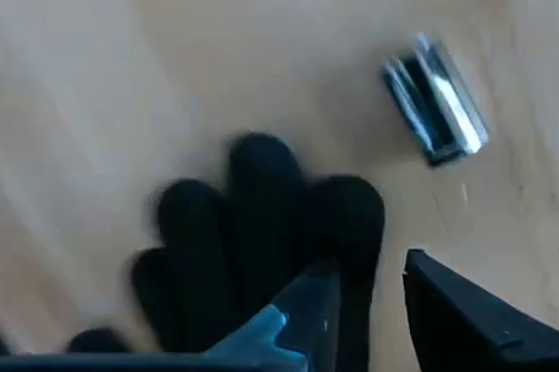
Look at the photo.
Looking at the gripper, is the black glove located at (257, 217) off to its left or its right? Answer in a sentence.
In the photo, the black glove located at (257, 217) is found to the left of the gripper.

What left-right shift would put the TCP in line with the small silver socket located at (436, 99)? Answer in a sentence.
The left/right displacement of the small silver socket located at (436, 99) relative to the tool tip is 0.5 inches to the right.

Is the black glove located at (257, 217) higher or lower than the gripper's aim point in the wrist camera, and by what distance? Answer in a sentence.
To line the gripper up with the black glove located at (257, 217) in its own frame, it must move 0.5 inches up.

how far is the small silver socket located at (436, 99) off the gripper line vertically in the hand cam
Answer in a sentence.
The up/down offset of the small silver socket located at (436, 99) from the tool axis, in the tool frame, is 1.7 inches up.

